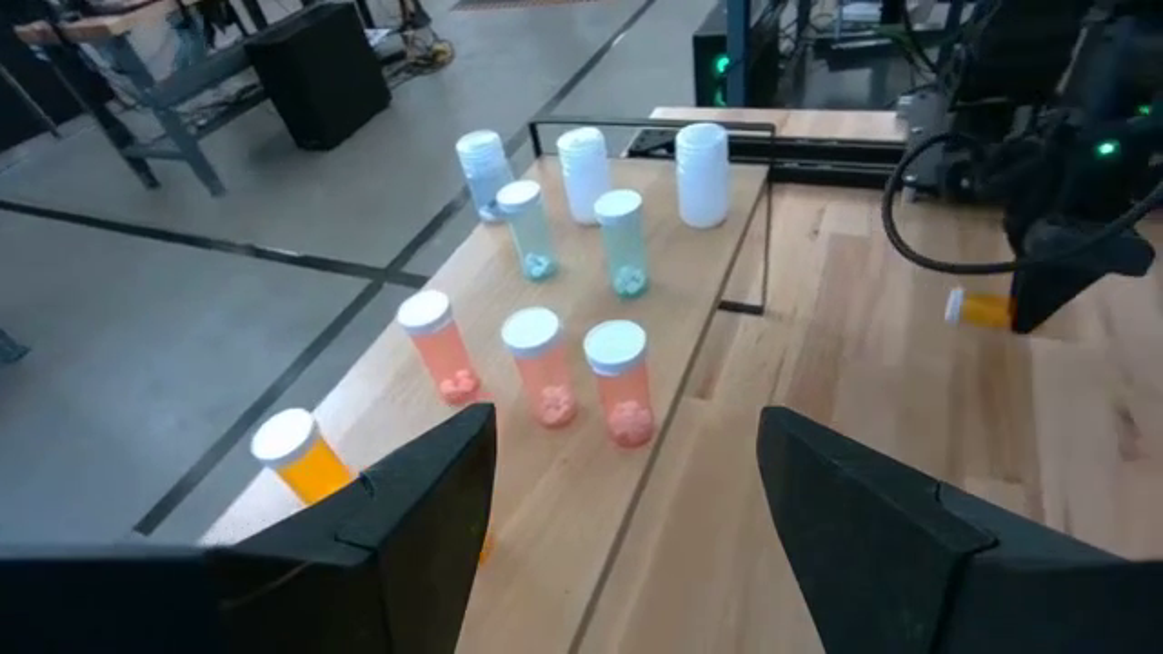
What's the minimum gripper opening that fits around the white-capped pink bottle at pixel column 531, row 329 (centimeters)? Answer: 2.2 centimeters
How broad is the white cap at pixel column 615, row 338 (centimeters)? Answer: 2.6 centimeters
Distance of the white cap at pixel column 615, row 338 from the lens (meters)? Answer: 0.250 meters
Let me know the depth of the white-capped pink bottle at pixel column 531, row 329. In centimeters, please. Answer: 26.8 centimeters
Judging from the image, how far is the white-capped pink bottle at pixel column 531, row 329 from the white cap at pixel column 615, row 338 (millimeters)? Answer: 41 millimeters
